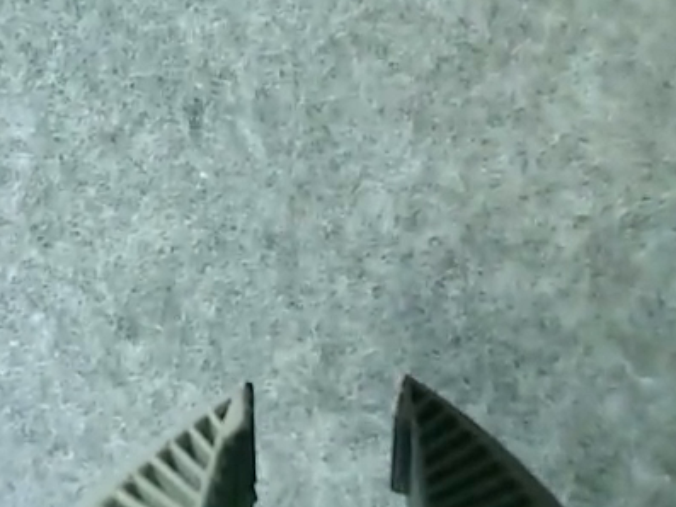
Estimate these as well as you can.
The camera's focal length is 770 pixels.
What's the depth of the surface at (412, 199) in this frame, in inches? approximately 6.4 in
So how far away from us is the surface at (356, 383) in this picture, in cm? approximately 16.0 cm
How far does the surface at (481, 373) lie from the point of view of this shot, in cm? approximately 15.6 cm
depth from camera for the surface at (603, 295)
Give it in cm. approximately 15.3 cm
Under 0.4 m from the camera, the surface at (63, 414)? yes
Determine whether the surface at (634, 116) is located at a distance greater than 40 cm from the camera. no
